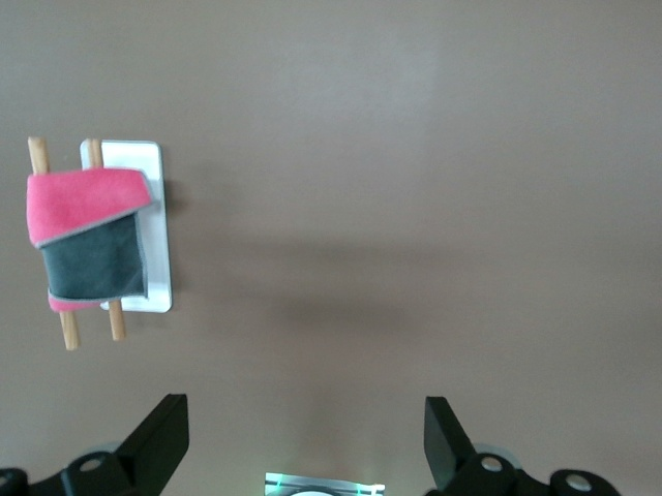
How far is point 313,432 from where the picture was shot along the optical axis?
630 mm

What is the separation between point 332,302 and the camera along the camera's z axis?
1.880 feet

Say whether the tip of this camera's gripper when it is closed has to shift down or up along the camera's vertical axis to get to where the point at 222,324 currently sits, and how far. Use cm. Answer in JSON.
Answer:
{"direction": "down", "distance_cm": 4.5}

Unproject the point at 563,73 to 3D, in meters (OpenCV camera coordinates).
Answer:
(0.279, -0.218, 0.483)

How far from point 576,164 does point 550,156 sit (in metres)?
0.04

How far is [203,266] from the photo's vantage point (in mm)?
569

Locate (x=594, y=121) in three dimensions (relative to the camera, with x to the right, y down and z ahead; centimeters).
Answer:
(32.4, -16.4, 49.5)

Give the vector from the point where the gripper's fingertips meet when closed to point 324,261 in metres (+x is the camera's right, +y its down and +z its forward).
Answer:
(-0.003, -0.049, 0.394)

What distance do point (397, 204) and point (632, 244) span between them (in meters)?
0.32

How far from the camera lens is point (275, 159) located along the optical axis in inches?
20.74

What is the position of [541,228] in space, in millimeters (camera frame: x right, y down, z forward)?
(276, -32, 532)

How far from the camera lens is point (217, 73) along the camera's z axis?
50.4 centimetres

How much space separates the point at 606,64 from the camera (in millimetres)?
478

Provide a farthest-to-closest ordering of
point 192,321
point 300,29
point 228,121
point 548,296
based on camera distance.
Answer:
1. point 192,321
2. point 548,296
3. point 228,121
4. point 300,29

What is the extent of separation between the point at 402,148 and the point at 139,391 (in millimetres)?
542

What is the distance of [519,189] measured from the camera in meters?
0.52

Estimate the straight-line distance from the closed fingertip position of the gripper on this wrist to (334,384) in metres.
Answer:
0.46

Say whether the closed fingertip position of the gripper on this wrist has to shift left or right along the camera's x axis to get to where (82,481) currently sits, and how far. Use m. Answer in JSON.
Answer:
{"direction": "left", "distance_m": 0.051}

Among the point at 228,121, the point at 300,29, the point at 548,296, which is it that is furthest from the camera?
the point at 548,296

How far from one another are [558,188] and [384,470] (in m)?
0.50

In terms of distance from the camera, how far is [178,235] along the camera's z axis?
0.56 m

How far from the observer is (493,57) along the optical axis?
483 millimetres

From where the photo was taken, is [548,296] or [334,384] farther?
[334,384]

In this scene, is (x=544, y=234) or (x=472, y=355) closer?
(x=544, y=234)

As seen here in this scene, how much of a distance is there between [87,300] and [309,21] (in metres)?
0.42

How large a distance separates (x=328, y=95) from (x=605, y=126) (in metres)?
0.35
